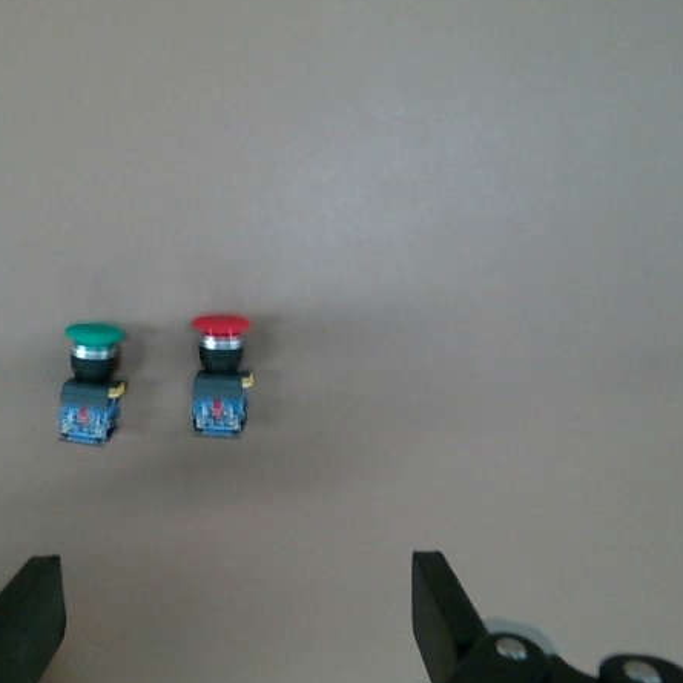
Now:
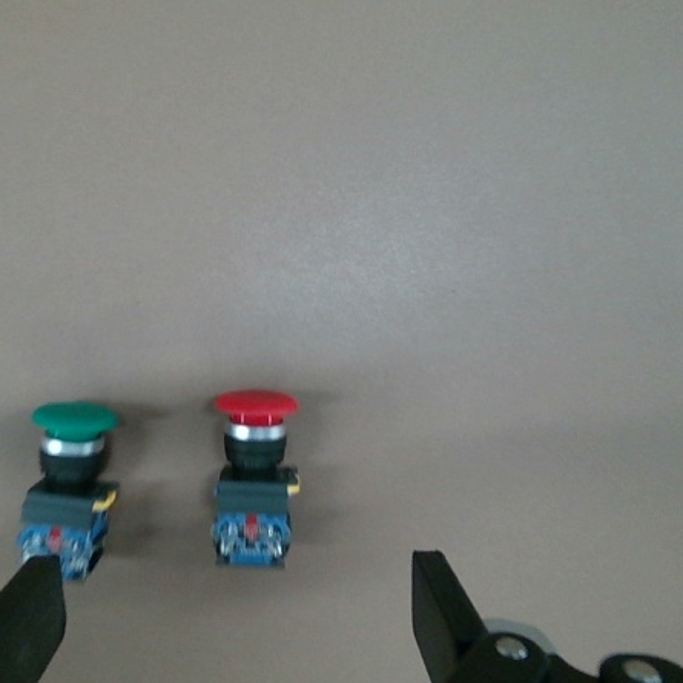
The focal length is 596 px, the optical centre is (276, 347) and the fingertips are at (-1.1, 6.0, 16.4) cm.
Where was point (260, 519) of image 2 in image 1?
[224, 404]
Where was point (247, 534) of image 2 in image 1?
[215, 415]
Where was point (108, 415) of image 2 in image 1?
[117, 331]
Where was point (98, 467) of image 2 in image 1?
[112, 367]
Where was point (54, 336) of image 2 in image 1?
[79, 275]
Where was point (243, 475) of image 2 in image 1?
[212, 374]
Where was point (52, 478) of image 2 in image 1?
[80, 374]
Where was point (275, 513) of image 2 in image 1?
[234, 401]
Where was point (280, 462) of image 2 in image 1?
[239, 366]
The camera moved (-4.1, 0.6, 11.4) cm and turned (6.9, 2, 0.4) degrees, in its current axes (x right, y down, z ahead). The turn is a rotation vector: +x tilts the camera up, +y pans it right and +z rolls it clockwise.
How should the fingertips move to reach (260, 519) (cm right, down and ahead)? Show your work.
Same point in image 1: (224, 404)
Lens distortion: small
Without the rotation = (224, 404) rotated by (-6.9, -2, -0.4) degrees = (202, 478)
Disparity in x = 202 - 260 = -58 px
Pixels from centre = 202 - 276 = -74 px
Depth = (focal length × move right - pixels from centre × move ahead) / disparity = (596 × (-4.1) - (-74) × 11.4) / (-58) = (-2443.6 - (-843.6)) / (-58) = -1600 / (-58) = 27.6 cm
Right of the camera = (x - centre x) × depth / focal length = (260 - 276) × 27.6 / 596 = -0.7 cm
Down from the camera = (y - centre y) × depth / focal length = (519 - 347) × 27.6 / 596 = 8.0 cm
Offset = (right, down, depth) - fingertips = (-0.7, 8.0, 27.6) - (-1.1, 6.0, 16.4) = (0.4, 2.0, 11.2) cm
Between the fingers? no
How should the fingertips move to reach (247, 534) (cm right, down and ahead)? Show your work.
Same point in image 1: (215, 415)
Lens distortion: small
Without the rotation = (215, 415) rotated by (-6.9, -2, -0.4) degrees = (193, 490)
Disparity in x = 193 - 247 = -54 px
Pixels from centre = 193 - 276 = -83 px
Depth = (focal length × move right - pixels from centre × move ahead) / disparity = (596 × (-4.1) - (-83) × 11.4) / (-54) = (-2443.6 - (-946.2)) / (-54) = -1497.4 / (-54) = 27.7 cm
Right of the camera = (x - centre x) × depth / focal length = (247 - 276) × 27.7 / 596 = -1.3 cm
Down from the camera = (y - centre y) × depth / focal length = (534 - 347) × 27.7 / 596 = 8.7 cm
Offset = (right, down, depth) - fingertips = (-1.3, 8.7, 27.7) - (-1.1, 6.0, 16.4) = (-0.2, 2.7, 11.3) cm
Between the fingers? no
